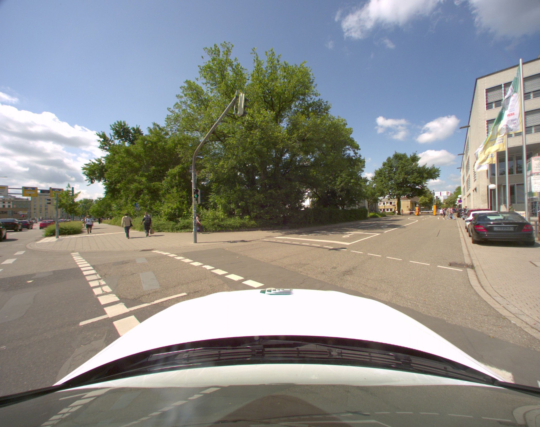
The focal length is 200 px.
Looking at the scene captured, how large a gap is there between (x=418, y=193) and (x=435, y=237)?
5667 cm

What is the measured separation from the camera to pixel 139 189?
21105 millimetres

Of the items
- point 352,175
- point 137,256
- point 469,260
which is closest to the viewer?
point 469,260

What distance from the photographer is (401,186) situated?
59719 mm

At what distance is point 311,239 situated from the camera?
1171cm

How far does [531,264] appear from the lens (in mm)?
5469

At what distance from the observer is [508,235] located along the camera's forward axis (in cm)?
803

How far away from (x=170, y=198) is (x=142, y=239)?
234 inches

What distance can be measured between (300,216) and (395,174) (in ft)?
154

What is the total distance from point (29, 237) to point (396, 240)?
2841 cm

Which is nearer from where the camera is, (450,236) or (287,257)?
(287,257)

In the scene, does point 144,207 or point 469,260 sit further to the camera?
point 144,207

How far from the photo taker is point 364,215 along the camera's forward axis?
35.8 meters

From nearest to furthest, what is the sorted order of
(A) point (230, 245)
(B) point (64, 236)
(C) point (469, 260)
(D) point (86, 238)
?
(C) point (469, 260), (A) point (230, 245), (D) point (86, 238), (B) point (64, 236)

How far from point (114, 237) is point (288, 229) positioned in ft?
45.5

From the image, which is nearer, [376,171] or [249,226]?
[249,226]

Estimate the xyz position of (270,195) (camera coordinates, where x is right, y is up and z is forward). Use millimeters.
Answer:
(-310, 1588, 18973)

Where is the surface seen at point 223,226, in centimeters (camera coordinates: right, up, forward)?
(-435, -120, 1751)

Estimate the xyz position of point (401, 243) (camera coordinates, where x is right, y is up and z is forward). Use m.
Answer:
(6.09, -1.45, 9.63)

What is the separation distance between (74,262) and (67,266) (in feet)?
2.72

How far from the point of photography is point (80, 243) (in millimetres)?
12568

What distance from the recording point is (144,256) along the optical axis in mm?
7751

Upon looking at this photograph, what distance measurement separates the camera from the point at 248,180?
2109 centimetres
